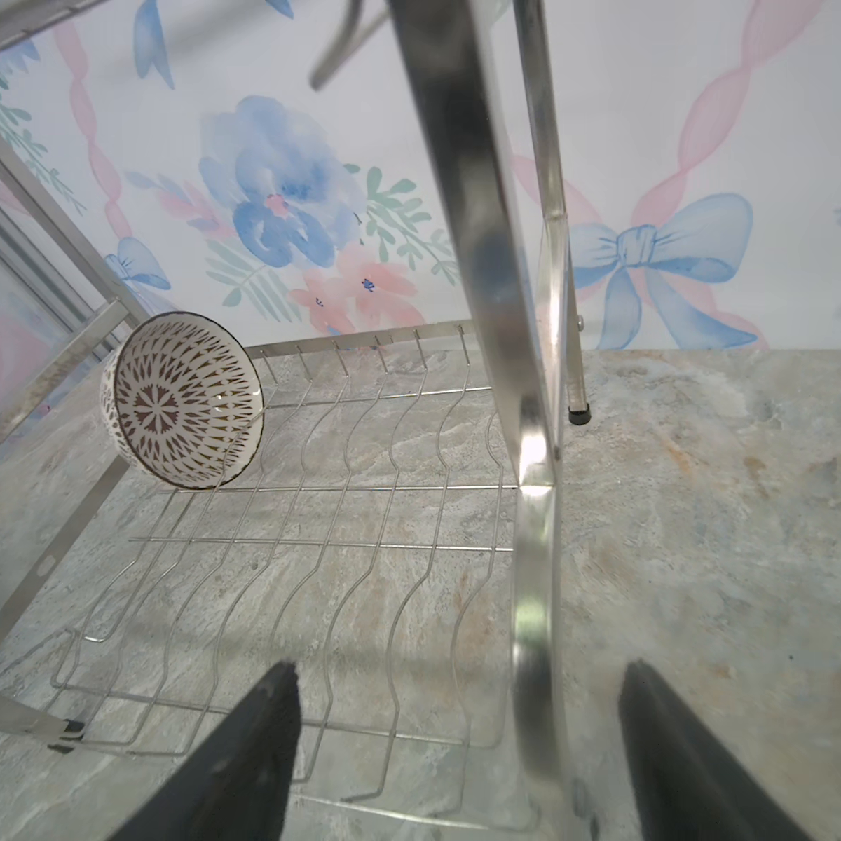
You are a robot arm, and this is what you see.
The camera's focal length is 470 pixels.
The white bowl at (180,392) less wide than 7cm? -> nope
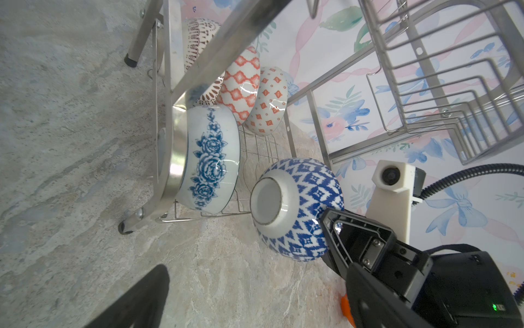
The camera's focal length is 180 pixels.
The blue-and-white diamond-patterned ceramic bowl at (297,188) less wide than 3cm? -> nope
